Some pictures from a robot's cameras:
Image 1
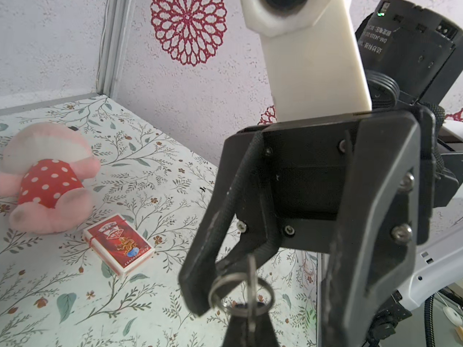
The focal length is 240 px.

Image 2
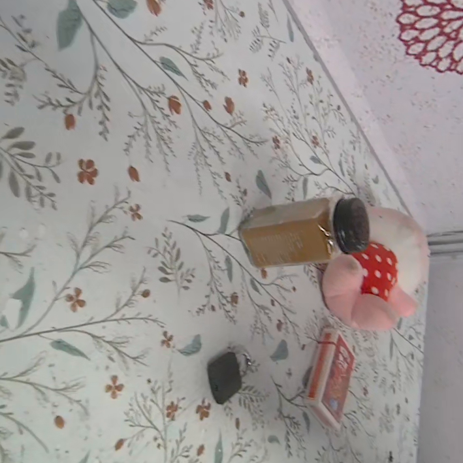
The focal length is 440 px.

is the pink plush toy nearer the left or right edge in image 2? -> right
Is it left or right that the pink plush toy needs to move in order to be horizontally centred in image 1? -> right
